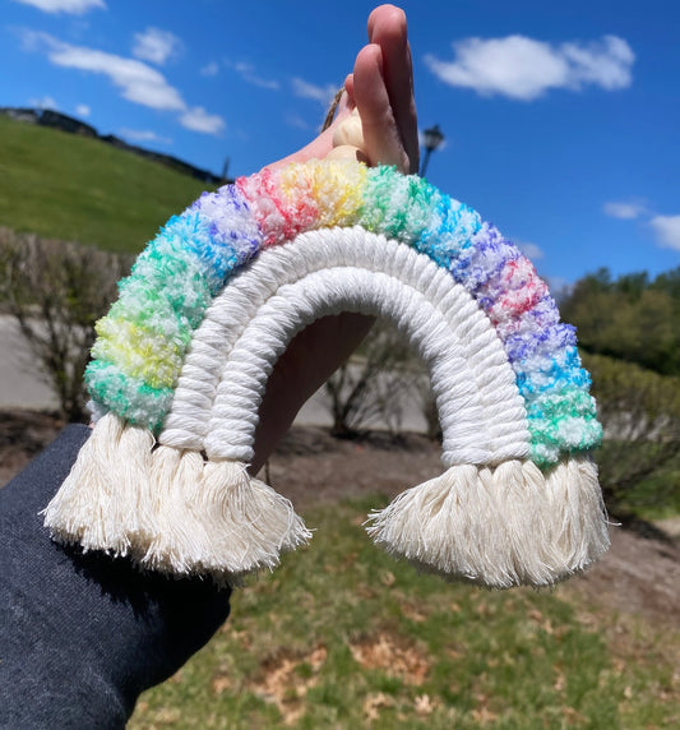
What's the end-to-end length of the cream fringe tassel at column 171, row 508 (centimeters)? Roughly is fine. ~9 centimetres.
How wide is the macrame rainbow from the gripper's point of view (centimeters)? Roughly is fine. ~20 centimetres.
depth from camera for the cream fringe tassel at column 171, row 508
Answer in centimeters. Roughly is fine. ~37 centimetres.
Any idea how far the cream fringe tassel at column 171, row 508 is from the macrame rainbow at column 245, row 326 (centimeters)? Roughly is fine. ~8 centimetres.
